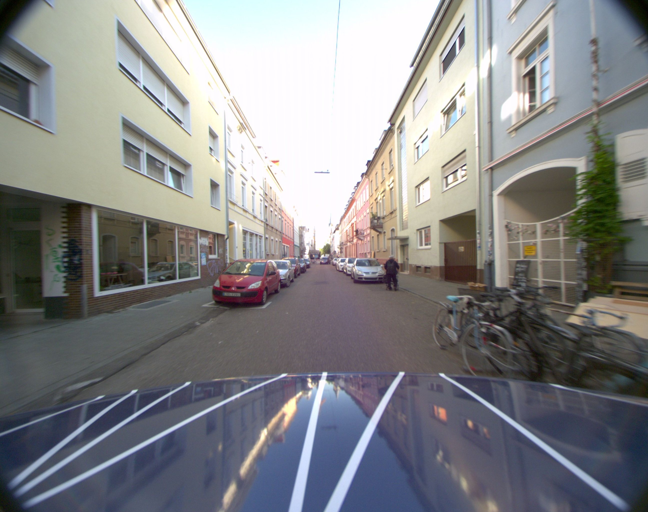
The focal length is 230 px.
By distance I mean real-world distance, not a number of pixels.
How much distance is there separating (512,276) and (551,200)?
297cm

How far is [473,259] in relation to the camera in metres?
11.8

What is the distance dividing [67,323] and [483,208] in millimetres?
12879

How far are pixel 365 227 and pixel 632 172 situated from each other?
28.0m

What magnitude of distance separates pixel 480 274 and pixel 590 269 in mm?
3696

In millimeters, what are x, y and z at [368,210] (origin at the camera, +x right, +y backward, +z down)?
(5616, -29872, -6270)

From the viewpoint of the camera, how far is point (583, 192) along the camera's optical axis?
16.2 ft

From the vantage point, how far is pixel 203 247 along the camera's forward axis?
11.2m

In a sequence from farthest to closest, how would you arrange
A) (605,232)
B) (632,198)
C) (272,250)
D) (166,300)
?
(272,250) > (166,300) > (605,232) > (632,198)

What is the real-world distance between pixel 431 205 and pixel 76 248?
45.9 ft

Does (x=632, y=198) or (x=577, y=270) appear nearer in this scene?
(x=632, y=198)

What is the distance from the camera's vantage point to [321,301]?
8.42 metres

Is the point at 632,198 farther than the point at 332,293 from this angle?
No

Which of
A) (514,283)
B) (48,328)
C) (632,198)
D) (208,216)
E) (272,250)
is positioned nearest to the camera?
(632,198)

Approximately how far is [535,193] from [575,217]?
113 inches

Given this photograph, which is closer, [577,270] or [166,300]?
[577,270]

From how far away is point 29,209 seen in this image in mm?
5498

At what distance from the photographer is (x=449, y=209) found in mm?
10791

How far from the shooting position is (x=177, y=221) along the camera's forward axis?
8.98 meters

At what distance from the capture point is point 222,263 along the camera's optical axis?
13279mm

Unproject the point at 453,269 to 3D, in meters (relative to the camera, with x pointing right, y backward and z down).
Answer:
(6.20, -10.97, 0.54)

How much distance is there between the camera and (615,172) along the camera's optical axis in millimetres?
4613

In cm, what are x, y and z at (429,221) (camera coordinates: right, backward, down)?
(584, -1271, -208)
